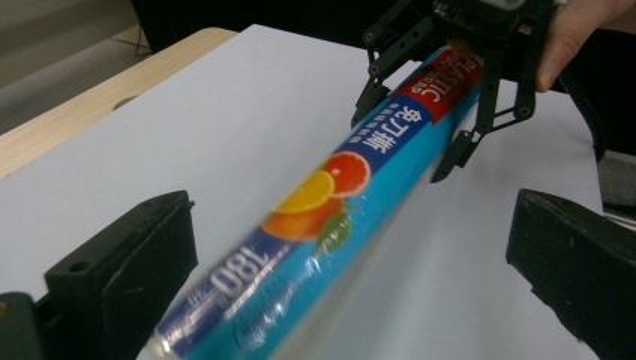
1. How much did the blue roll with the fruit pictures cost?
I can't tell its price from the photo.
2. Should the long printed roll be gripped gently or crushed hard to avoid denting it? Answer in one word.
Gently
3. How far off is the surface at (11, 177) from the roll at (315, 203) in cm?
31.4 centimeters
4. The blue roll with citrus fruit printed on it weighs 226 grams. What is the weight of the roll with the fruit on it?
226 grams
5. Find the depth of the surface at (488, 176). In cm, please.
31.8 centimeters
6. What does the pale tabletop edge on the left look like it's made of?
Light-coloured wood
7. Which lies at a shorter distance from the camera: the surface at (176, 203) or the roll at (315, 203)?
the surface at (176, 203)
